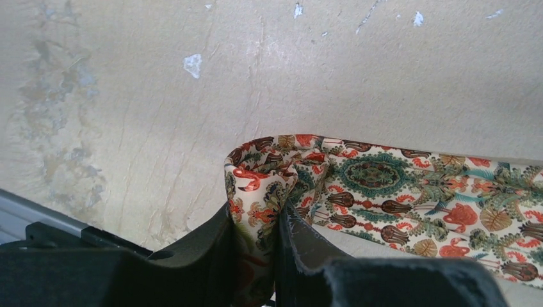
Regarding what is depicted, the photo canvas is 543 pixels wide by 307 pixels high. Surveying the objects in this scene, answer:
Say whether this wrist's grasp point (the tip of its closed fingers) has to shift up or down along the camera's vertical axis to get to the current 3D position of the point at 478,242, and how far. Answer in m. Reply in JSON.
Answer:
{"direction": "down", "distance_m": 0.028}

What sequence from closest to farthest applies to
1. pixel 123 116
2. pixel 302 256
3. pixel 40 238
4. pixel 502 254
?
pixel 302 256
pixel 502 254
pixel 123 116
pixel 40 238

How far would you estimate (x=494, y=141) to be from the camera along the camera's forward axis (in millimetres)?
159

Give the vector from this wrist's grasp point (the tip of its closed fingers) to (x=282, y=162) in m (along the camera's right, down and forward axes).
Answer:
(0.012, -0.021, 0.017)

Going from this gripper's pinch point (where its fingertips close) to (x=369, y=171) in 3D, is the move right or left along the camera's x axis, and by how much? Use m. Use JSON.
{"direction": "right", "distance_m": 0.069}

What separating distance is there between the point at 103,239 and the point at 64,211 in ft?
0.185

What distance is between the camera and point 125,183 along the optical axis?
0.254 metres

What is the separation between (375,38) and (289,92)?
6.2cm

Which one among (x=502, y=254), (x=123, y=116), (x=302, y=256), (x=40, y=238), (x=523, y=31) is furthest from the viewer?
(x=40, y=238)

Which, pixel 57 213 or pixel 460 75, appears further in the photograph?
pixel 57 213

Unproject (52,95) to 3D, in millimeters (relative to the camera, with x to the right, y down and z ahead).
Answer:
(-209, -57, 255)

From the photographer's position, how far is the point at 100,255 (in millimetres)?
34

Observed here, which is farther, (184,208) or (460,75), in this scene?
(184,208)

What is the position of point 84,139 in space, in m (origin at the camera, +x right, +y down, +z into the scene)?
(-0.180, -0.015, 0.256)

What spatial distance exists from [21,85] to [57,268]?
0.329 meters

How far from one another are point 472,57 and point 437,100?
0.028m

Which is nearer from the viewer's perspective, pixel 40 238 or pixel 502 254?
pixel 502 254

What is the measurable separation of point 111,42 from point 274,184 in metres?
0.204

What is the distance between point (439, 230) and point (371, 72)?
0.109 metres

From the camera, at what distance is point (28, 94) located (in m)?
0.263

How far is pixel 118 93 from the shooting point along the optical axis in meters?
0.231

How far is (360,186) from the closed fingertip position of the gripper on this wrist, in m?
0.073

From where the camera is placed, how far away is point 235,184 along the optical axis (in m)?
0.108

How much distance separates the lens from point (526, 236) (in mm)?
160

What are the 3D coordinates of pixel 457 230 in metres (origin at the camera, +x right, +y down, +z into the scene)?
(0.114, 0.047, 0.171)

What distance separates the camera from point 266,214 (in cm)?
10.6

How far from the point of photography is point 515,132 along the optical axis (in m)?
0.155
